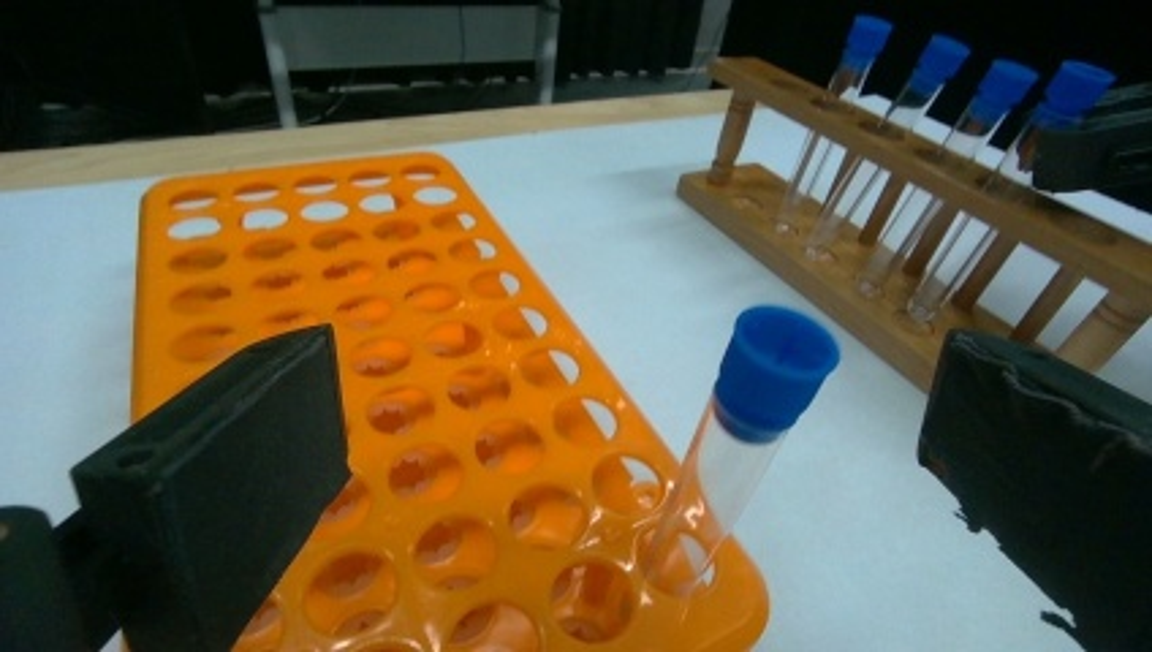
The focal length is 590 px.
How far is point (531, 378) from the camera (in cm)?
18.0
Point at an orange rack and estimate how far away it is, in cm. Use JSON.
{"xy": [468, 550], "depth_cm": 13.5}
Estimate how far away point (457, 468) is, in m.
0.149
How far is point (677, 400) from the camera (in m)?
0.243
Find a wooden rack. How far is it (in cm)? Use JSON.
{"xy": [734, 191], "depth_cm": 36.4}
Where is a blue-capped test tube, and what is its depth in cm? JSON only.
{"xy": [781, 357], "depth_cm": 9.4}
